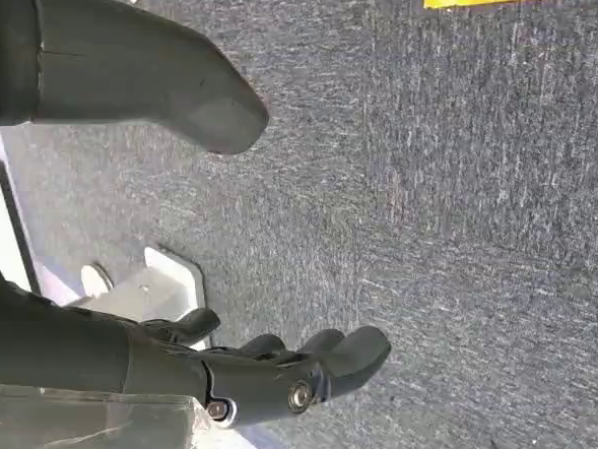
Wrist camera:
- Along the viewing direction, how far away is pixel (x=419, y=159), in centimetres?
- It's roughly 64.8 cm from the lens.
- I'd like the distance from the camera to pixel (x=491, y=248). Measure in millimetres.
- Depth: 632 mm.
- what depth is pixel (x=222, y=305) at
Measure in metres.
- That's 1.134 m.
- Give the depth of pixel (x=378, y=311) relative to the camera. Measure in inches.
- Estimated at 31.8 in.
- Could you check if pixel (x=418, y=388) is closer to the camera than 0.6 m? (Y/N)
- N
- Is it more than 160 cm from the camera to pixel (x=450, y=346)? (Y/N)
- N
